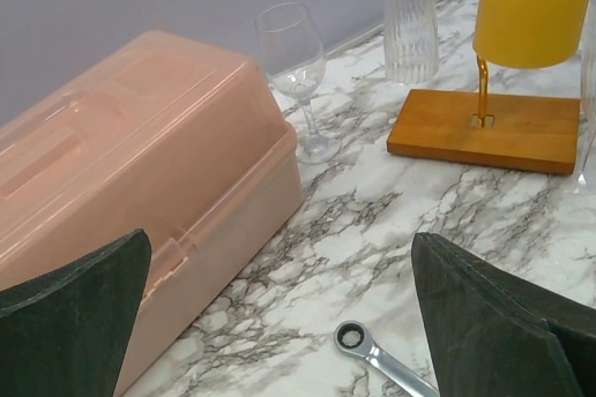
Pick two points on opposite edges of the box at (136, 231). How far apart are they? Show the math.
Real size ≈ 26.7 cm
Opposite edges: (21, 116), (208, 304)
Apparent size = √((208 - 21)² + (304 - 116)²) = 265 px
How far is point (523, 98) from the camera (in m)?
0.573
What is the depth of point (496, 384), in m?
0.087
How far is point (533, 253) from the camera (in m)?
0.451
